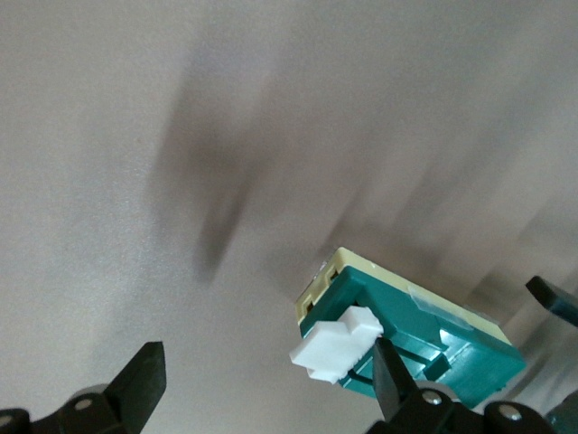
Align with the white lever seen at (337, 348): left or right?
Relative to the end effector, the white lever seen at (337, 348) falls on the right.

